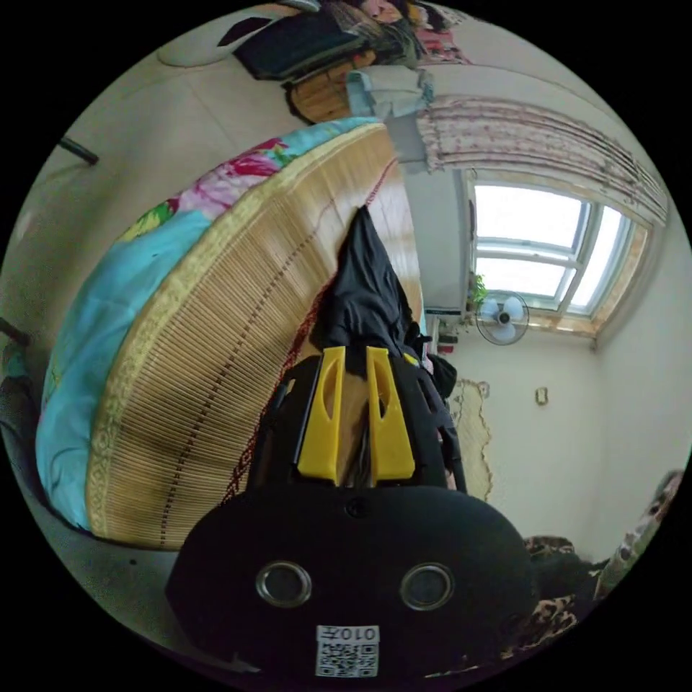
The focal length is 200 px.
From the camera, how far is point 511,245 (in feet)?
5.926

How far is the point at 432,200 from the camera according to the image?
1445mm

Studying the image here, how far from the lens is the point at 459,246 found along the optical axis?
1.762 m

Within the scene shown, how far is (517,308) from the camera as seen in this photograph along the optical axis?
1661 millimetres

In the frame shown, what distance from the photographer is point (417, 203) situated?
4.990 ft

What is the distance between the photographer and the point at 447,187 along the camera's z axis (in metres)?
1.282

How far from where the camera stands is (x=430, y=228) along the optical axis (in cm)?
170.5

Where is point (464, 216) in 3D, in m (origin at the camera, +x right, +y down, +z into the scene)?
(1.103, -1.290, 1.465)

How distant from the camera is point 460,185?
1.213m

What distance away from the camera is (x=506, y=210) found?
1.488 meters
